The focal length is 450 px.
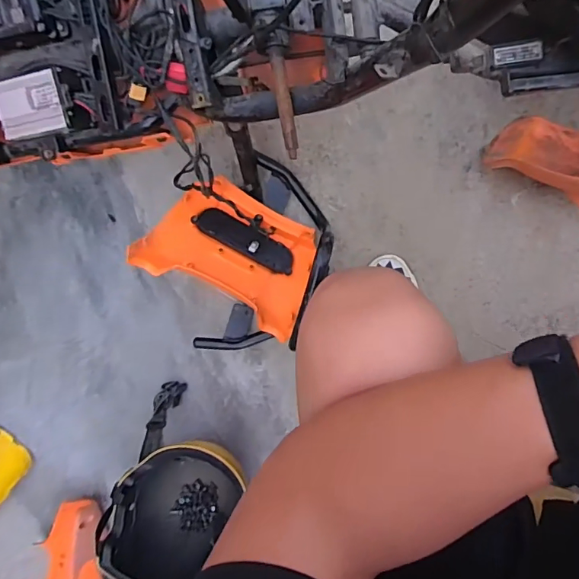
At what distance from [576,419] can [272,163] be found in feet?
1.998

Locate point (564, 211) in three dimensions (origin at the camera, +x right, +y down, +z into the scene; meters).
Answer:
(0.441, -0.125, 0.656)

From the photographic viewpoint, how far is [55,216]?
0.848m

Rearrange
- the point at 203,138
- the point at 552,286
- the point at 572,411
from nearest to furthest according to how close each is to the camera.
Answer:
the point at 572,411
the point at 552,286
the point at 203,138

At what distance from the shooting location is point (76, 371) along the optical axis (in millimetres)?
904

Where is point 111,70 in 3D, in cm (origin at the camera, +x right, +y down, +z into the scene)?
(-20.6, -26.2, 56.1)

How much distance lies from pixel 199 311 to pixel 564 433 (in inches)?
27.60

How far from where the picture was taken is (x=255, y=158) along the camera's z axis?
2.337 feet

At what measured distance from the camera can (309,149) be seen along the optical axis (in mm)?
740

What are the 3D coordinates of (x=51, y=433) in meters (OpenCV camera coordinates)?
(-0.435, 0.268, 0.919)

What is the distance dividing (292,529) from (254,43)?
18.08 inches

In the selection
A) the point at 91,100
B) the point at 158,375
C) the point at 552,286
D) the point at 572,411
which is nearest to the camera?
the point at 572,411

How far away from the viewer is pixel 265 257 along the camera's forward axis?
710 millimetres

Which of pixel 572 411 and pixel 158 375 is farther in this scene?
pixel 158 375

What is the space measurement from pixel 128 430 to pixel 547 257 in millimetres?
804

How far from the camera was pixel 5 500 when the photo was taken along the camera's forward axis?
3.140 feet

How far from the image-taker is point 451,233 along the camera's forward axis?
70.5 cm

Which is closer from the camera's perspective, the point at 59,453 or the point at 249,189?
the point at 249,189

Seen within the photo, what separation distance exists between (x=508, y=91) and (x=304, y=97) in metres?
0.229

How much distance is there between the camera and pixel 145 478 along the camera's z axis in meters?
0.797

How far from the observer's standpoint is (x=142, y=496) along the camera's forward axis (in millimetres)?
793

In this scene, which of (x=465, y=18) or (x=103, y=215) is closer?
(x=465, y=18)

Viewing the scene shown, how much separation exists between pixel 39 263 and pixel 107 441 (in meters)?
0.350
